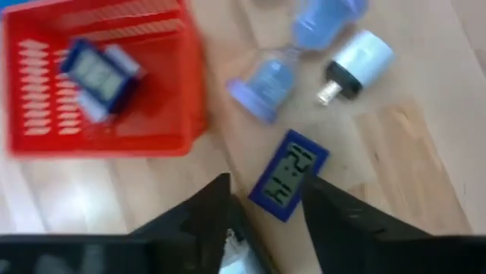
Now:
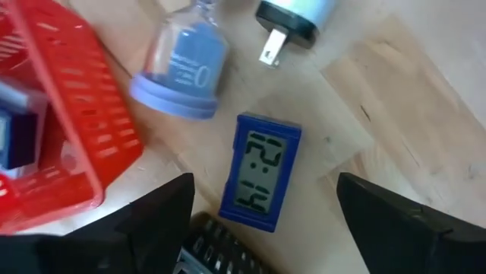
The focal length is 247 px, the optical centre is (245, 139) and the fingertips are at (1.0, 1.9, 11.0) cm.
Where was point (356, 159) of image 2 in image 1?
[361, 188]
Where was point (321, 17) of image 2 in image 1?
[367, 83]
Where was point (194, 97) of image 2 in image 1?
[269, 106]
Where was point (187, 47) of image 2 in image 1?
[276, 73]
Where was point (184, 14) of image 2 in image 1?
[279, 52]
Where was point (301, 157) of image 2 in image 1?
[321, 174]
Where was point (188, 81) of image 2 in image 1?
[271, 95]
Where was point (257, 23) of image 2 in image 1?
[320, 73]
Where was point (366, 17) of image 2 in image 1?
[395, 93]
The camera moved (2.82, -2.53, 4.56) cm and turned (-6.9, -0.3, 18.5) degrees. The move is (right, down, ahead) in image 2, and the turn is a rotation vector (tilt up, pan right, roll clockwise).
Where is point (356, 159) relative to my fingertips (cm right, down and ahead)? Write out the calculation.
Same point in image 1: (361, 188)
Lens distortion: small
With the camera's turn undone = (361, 188) rotated by (6.9, 0.3, -18.5) degrees = (366, 119)
Disparity in y = 119 - 159 = -40 px
Pixels from centre = 119 - 139 = -20 px
Depth = (focal length * move down - pixels from centre * move ahead) / disparity = (247 * (-2.53) - (-20) * 4.56) / (-40) = (-624.91 - (-91.2)) / (-40) = -533.71 / (-40) = 13.3 cm
Right of the camera = (x - centre x) * depth / focal length = (356 - 245) * 13.3 / 247 = 6.0 cm
Down from the camera = (y - centre y) * depth / focal length = (159 - 139) * 13.3 / 247 = 1.1 cm
Offset = (right, down, depth) - fingertips = (6.0, 1.1, 13.3) - (1.0, 1.9, 11.0) = (5.0, -0.8, 2.3) cm
If I closed now, would that point be between the fingertips? no
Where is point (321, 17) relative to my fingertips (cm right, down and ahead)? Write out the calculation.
Same point in image 1: (367, 83)
Lens distortion: small
With the camera's turn undone = (367, 83) rotated by (6.9, 0.3, -18.5) degrees = (344, 13)
Disparity in x = 344 - 321 = 23 px
Pixels from centre = 344 - 245 = 99 px
Depth = (focal length * move right - pixels from centre * move ahead) / disparity = (247 * 2.82 - 99 * 4.56) / 23 = (696.54 - 451.44) / 23 = 245.1 / 23 = 10.7 cm
Right of the camera = (x - centre x) * depth / focal length = (321 - 245) * 10.7 / 247 = 3.3 cm
Down from the camera = (y - centre y) * depth / focal length = (17 - 139) * 10.7 / 247 = -5.3 cm
Offset = (right, down, depth) - fingertips = (3.3, -5.3, 10.7) - (1.0, 1.9, 11.0) = (2.3, -7.2, -0.3) cm
If I closed now, would that point be between the fingertips? no
